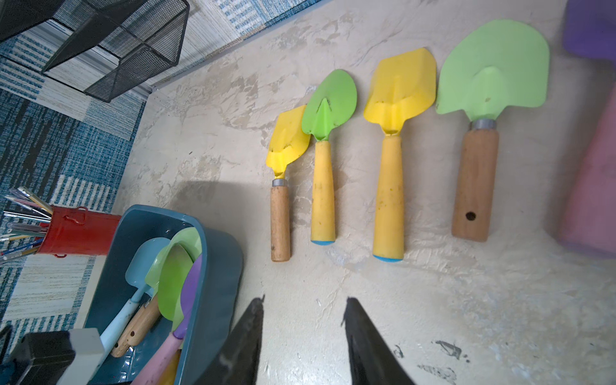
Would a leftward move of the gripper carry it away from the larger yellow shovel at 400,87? Yes.
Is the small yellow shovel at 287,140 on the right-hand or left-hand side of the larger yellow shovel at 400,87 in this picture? Left.
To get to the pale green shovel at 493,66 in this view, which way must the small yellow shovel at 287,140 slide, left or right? Right.
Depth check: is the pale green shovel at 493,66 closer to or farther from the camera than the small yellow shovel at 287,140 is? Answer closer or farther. Closer.
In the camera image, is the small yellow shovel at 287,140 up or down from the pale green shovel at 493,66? Down.
